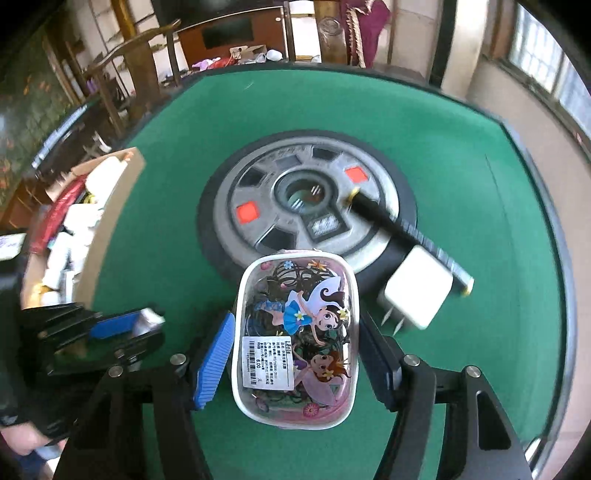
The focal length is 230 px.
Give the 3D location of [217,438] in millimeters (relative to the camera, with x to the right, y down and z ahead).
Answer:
(-63, 152, 134)

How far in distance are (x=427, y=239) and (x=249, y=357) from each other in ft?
0.621

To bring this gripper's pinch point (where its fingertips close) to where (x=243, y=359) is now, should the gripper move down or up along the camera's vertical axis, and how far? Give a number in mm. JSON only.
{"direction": "down", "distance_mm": 19}

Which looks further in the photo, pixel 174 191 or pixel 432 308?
pixel 174 191

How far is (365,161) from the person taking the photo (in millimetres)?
242

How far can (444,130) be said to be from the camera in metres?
0.273

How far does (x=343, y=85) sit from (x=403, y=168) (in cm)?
26.0

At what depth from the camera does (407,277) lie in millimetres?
156

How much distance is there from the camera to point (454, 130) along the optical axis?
273 millimetres

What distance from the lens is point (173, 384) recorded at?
0.198 feet

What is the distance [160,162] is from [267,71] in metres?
0.361

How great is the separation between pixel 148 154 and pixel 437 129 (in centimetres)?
48.9

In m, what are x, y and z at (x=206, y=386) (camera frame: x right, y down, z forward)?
(-0.032, 0.050, 0.071)

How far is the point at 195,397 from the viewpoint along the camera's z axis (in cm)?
6.1

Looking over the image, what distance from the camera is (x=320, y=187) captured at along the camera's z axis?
8.98 inches

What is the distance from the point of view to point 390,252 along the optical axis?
0.626 ft

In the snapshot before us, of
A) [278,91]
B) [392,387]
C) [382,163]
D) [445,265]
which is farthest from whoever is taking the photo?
[278,91]

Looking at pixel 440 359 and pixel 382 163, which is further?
pixel 382 163

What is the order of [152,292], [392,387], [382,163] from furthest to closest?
[382,163] > [152,292] > [392,387]

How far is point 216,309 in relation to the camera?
7.23 inches

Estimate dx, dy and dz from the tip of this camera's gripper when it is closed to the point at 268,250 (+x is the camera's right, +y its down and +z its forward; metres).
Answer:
(-0.022, -0.041, 0.073)

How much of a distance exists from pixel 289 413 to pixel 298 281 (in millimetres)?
72

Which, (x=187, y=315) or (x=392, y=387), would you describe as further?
(x=187, y=315)

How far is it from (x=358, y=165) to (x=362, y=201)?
0.061m

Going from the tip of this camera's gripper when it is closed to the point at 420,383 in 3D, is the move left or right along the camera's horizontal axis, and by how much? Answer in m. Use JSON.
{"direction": "right", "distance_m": 0.042}

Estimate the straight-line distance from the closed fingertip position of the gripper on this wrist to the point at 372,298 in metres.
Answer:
0.079

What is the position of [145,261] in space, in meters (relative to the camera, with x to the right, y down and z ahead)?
(-0.162, 0.007, 0.212)
